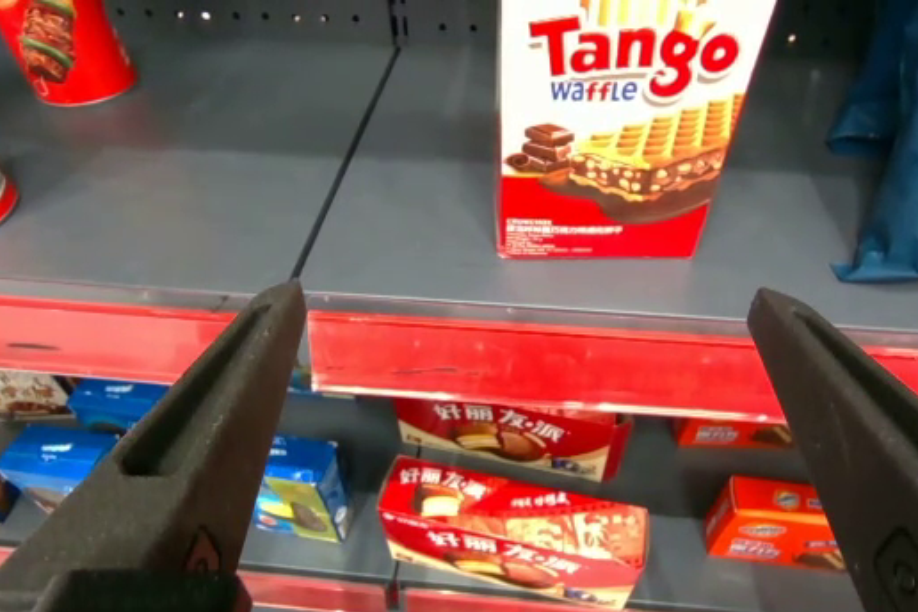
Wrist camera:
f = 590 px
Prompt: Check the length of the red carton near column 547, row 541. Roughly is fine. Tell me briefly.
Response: Approximately 0.24 m.

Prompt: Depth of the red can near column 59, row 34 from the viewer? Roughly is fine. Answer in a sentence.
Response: It's roughly 0.39 m from the lens.

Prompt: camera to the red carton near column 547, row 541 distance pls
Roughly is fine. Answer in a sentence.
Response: It's roughly 0.51 m from the lens.

